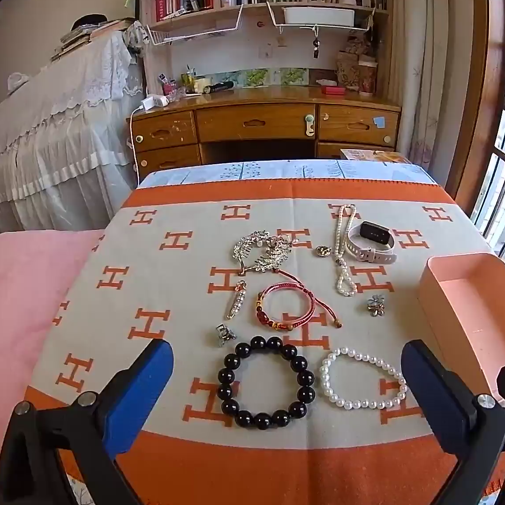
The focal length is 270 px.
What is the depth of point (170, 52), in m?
1.10
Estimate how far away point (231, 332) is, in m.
0.26
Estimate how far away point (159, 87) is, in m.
1.11
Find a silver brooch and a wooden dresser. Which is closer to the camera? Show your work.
Silver brooch: pixel (279, 247), depth ~ 35.8 cm
Wooden dresser: pixel (230, 126), depth ~ 99.1 cm
Comparison: 35.8 < 99.1
Answer: silver brooch
